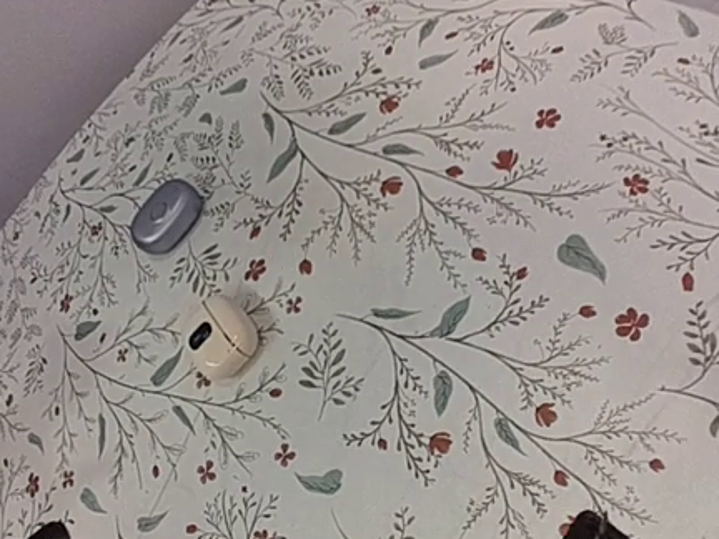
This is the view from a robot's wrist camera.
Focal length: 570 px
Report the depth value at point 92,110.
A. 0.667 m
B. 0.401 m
A. 0.667 m
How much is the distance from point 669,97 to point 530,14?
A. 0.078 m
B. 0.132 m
B. 0.132 m
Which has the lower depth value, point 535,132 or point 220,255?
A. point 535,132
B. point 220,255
A. point 535,132
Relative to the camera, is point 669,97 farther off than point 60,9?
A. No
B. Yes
A. No
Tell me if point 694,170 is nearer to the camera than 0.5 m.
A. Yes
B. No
A. Yes
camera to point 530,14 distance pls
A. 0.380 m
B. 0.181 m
A. 0.380 m
